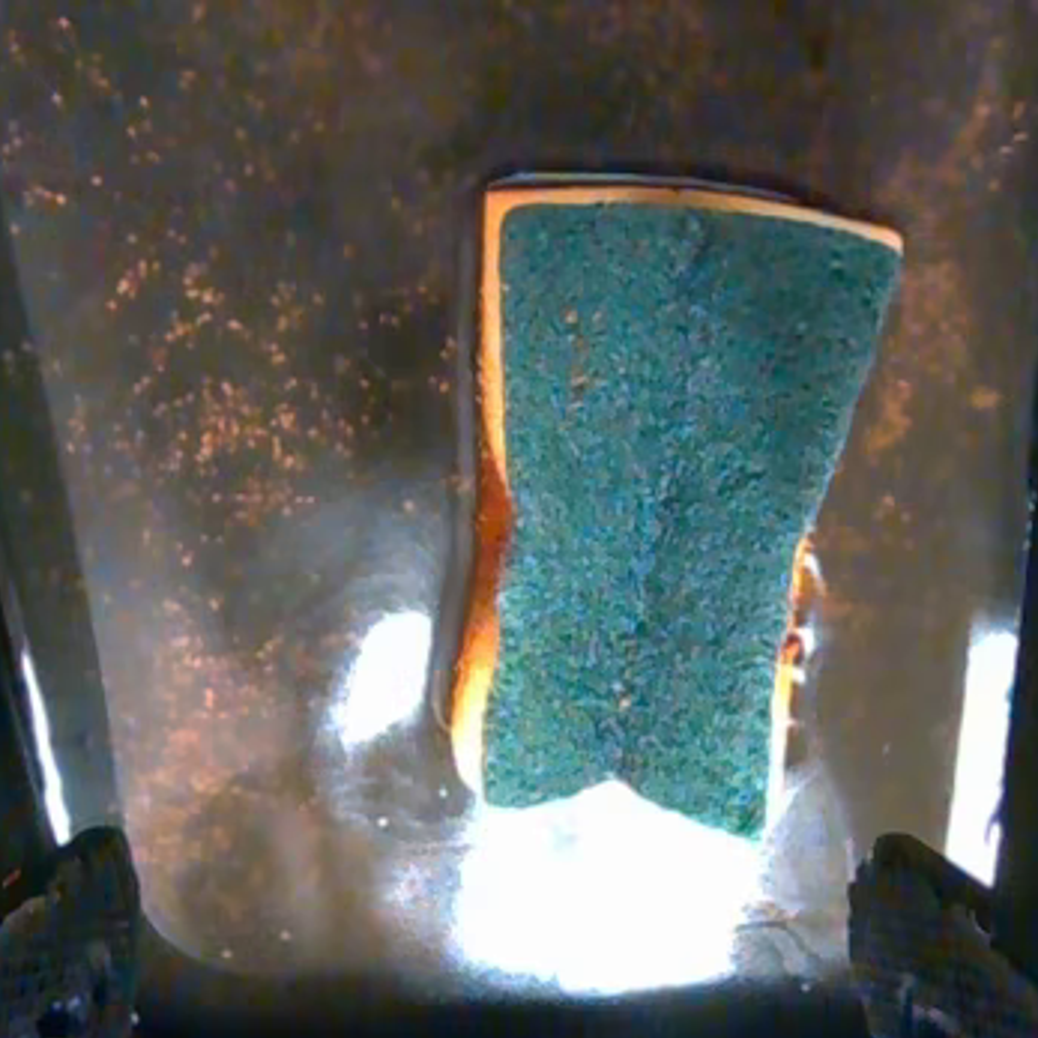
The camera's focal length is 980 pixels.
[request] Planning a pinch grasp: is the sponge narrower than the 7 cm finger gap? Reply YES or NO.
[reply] YES
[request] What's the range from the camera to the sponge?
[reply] 11.9 cm
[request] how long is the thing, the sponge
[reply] 8.1 cm
